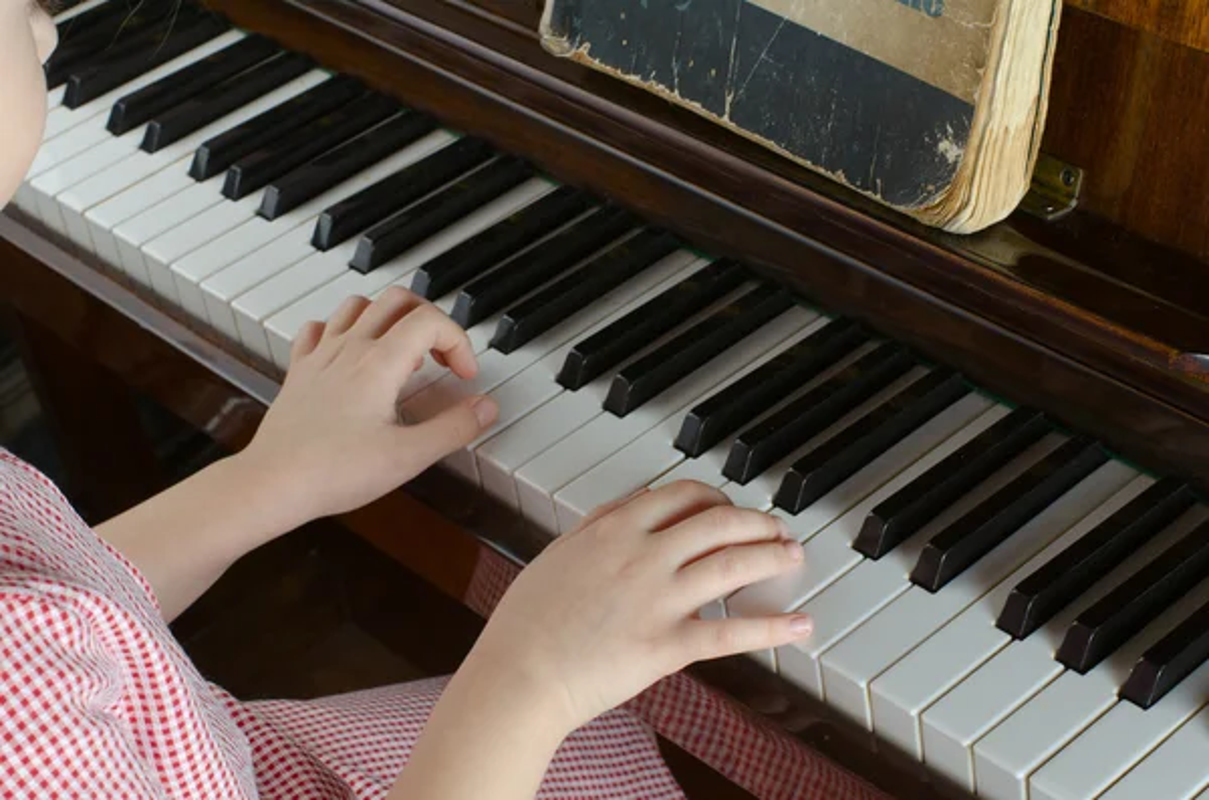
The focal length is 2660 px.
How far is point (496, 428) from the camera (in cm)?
104.3
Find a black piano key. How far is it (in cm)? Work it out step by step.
Location: (948, 482)
Opposite edges: (855, 549), (1042, 414)
Apparent span = √((1042 − 855)² + (549 − 414)²) = 231 px
Physical span ≈ 8.5 cm
Depth = focal length × physical span ÷ apparent span = 2660 × 8.5 ÷ 231 = 97.9 cm
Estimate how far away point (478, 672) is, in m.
0.956
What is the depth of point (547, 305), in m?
1.093
